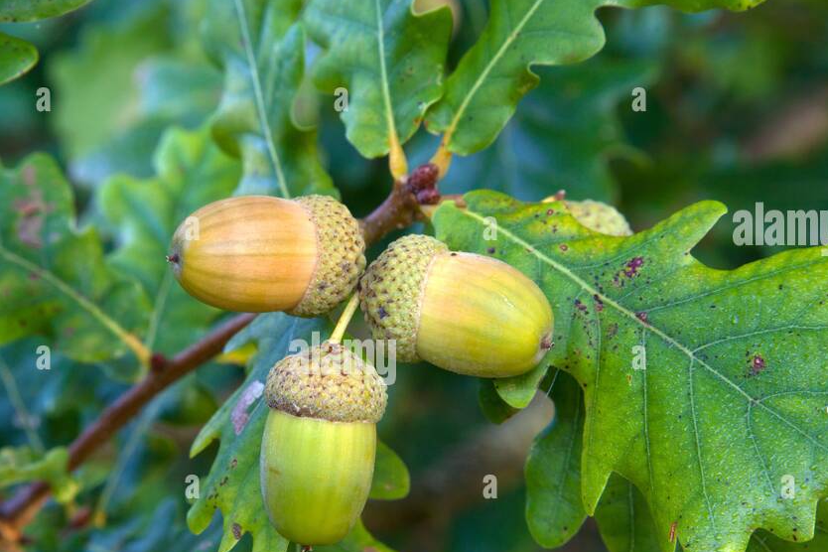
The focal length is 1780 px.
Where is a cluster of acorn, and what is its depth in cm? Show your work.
Location: (331, 373)
Edge pixels: (174, 244), (519, 373)
Apparent span = sqrt((519 - 174)**2 + (373 - 244)**2) = 368 px
Real span ~ 5.4 cm
Distance = focal length * real span / apparent span = 1780 * 5.4 / 368 = 26.1 cm
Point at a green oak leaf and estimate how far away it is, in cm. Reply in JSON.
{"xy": [705, 365], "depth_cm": 26.2}
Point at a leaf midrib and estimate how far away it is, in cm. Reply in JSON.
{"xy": [650, 329], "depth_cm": 26.6}
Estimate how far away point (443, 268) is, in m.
0.262
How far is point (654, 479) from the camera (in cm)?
26.4
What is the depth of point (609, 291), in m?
0.269
